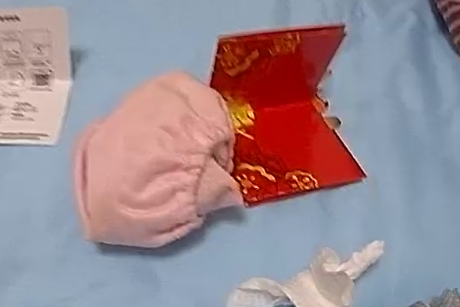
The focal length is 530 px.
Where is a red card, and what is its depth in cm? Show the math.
Position in the image: (267, 76)
Opposite edges: (274, 31), (296, 193)
Apparent span = √((296 − 274)² + (193 − 31)²) = 163 px
Real span ≈ 10.2 cm
Depth = focal length × real span ÷ apparent span = 530 × 10.2 ÷ 163 = 33.2 cm
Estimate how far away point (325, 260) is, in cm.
27.5
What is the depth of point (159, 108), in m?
0.272
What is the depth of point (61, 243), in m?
0.294
